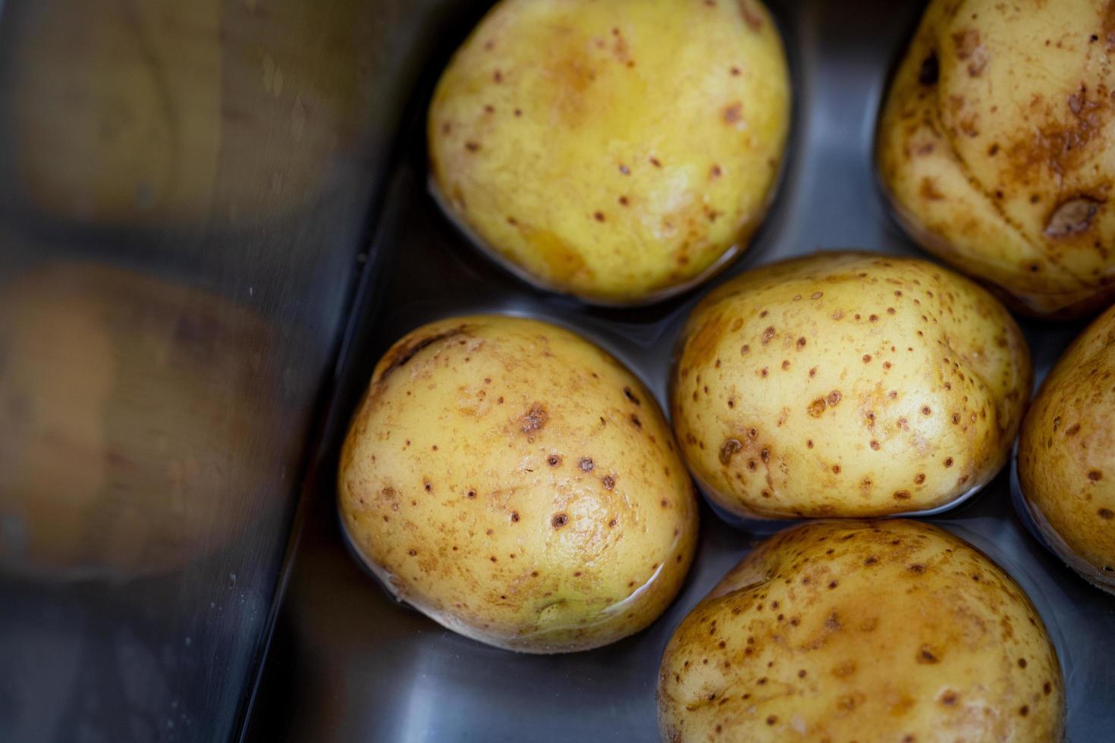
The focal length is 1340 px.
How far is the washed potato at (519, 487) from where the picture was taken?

25.8 cm

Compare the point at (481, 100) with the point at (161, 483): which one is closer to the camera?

the point at (161, 483)

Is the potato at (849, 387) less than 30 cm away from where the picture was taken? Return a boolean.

true

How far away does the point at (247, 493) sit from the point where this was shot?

28.0 cm

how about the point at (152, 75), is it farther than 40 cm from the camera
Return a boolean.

false

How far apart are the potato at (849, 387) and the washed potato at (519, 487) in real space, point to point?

6.5 cm

